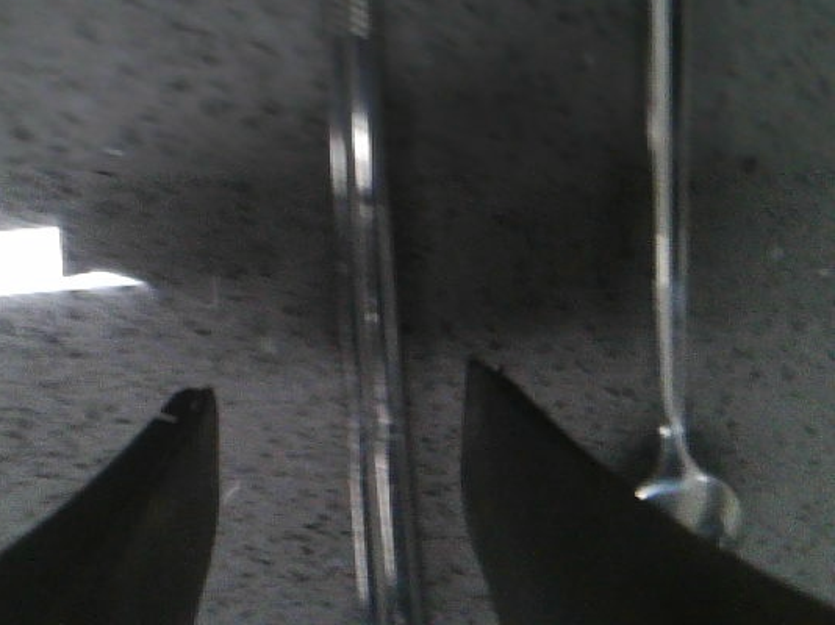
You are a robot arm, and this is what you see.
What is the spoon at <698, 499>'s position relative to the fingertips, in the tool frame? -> Right by 8.4 cm, down by 5.3 cm, forward by 5.2 cm
